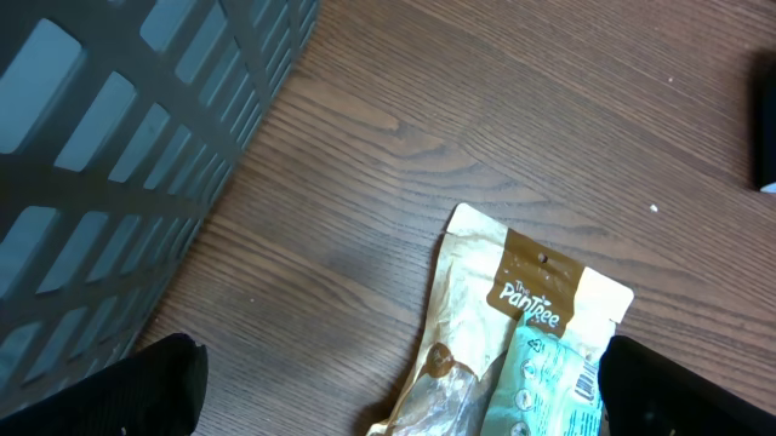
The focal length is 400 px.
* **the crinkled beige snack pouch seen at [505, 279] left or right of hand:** right
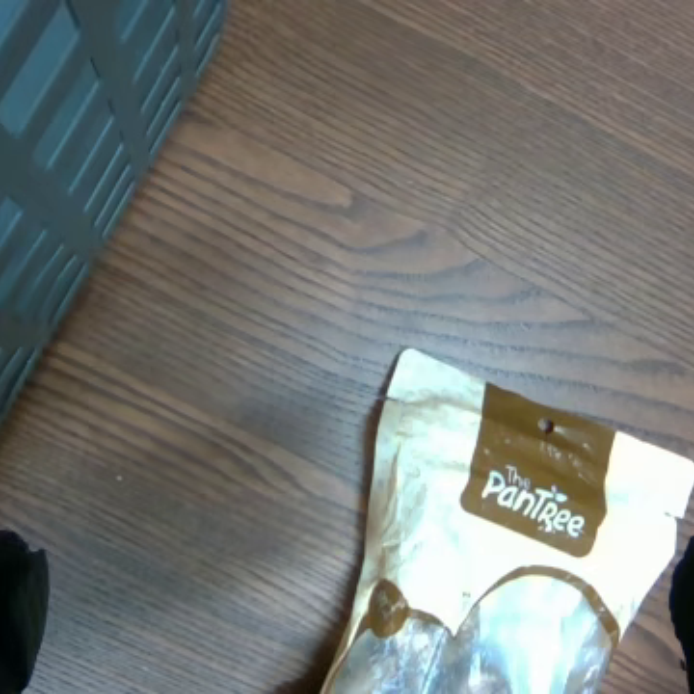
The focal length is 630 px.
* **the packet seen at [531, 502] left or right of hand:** right
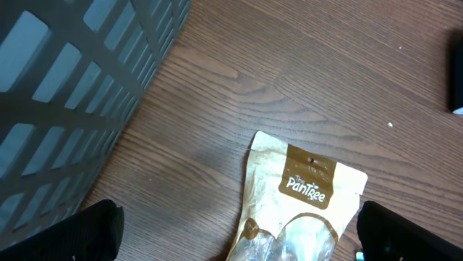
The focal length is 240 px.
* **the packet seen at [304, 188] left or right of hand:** right
